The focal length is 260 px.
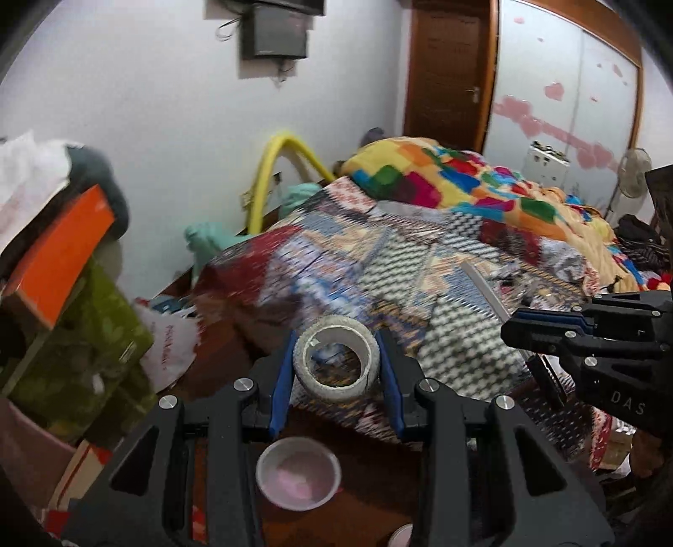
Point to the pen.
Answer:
(488,290)

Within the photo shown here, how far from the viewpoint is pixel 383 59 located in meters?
1.815

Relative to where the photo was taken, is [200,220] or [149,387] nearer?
[149,387]

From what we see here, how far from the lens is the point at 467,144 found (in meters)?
2.362

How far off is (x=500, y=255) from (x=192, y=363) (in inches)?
41.66

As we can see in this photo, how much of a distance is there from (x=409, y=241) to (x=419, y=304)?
20.4cm

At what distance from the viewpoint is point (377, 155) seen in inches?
34.76

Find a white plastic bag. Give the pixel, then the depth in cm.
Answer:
[168, 349], 71.1 cm

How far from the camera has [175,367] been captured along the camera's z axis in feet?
2.404

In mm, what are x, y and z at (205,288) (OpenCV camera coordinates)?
(-295, 37, 525)

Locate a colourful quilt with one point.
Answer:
(463, 177)

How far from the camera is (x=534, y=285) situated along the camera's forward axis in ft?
1.581

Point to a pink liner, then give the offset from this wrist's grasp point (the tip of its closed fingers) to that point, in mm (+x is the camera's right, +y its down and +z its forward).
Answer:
[299,473], offset (-105, 529, 421)

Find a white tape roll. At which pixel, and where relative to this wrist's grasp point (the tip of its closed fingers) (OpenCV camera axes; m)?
(337,358), offset (0.000, 0.113, 0.292)

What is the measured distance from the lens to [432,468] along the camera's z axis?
1.78 inches

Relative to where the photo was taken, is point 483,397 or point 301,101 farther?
point 301,101

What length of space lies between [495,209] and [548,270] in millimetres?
244

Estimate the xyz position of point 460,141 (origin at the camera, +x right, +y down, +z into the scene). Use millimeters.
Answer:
(1375, -1453, 2391)

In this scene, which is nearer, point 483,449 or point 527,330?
point 483,449

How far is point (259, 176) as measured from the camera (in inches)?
47.59

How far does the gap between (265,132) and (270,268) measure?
1026 mm

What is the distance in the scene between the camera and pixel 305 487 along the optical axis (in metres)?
0.521
